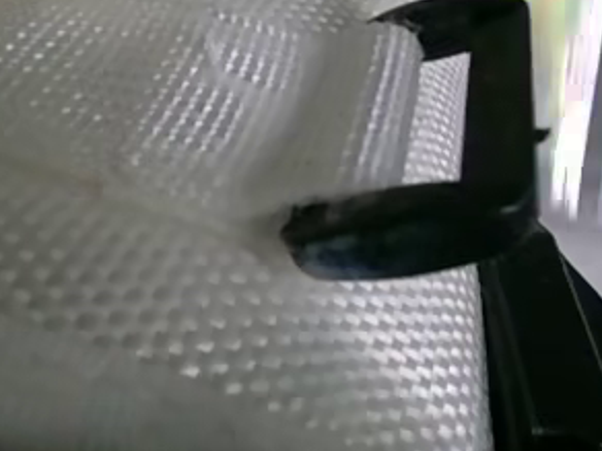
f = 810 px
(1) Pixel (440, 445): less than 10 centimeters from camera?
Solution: yes
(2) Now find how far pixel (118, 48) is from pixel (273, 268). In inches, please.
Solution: 1.1 inches
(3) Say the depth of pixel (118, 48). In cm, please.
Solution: 7.9 centimeters
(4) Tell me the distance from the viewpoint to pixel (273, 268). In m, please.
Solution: 0.067 meters
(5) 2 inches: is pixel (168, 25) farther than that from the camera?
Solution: yes
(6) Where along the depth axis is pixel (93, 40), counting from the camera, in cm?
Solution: 8.0 centimeters
